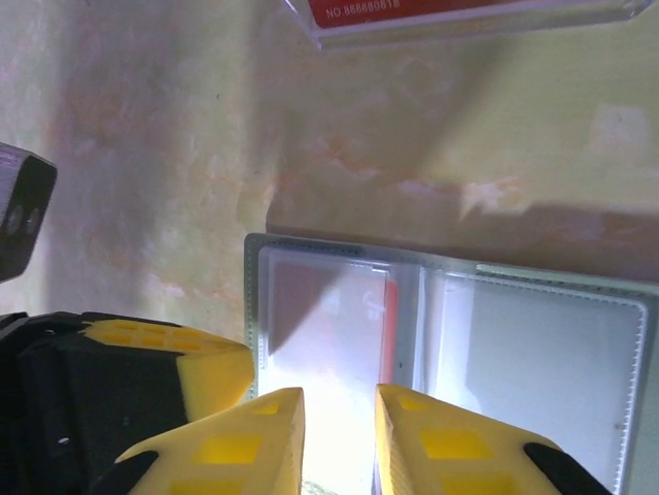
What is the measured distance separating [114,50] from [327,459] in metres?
0.249

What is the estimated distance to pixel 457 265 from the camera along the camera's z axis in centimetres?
13.0

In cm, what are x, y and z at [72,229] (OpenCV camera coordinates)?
(-18.8, -1.4, 28.7)

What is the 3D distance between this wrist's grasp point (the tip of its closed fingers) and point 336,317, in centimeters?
5.7

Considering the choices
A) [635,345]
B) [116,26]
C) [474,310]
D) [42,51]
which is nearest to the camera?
[635,345]

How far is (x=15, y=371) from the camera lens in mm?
124

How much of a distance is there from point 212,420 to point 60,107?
29.5cm

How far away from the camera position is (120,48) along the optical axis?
0.755 ft

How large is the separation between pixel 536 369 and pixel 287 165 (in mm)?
119

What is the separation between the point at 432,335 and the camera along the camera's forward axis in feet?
0.438

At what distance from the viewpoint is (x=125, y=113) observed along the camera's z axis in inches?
9.23

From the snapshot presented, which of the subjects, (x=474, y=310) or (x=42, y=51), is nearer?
(x=474, y=310)

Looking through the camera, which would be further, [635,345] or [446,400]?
[446,400]

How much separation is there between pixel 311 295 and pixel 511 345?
0.235ft

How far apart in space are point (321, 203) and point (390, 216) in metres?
0.031

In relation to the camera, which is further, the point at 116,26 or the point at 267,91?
the point at 116,26

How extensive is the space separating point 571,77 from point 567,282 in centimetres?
5.7

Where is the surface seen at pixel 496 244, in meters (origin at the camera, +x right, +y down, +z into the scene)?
(0.053, -0.001, 0.128)

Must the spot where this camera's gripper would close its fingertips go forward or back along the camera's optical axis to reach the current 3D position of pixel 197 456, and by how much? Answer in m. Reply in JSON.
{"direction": "back", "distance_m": 0.027}

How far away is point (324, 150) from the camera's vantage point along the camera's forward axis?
160 millimetres

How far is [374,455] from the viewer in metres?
0.150

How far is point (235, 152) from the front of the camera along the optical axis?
0.188m

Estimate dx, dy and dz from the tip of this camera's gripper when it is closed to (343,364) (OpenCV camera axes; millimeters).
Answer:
(2, 7, 57)

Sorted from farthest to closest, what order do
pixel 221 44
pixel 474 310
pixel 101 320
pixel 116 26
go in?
pixel 116 26, pixel 221 44, pixel 101 320, pixel 474 310

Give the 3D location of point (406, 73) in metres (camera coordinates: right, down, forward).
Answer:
(0.025, -0.060, 0.138)

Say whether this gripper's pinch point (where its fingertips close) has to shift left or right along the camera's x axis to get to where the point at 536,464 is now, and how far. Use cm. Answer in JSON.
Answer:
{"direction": "right", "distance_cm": 2.8}

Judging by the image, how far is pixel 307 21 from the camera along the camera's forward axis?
0.157 metres
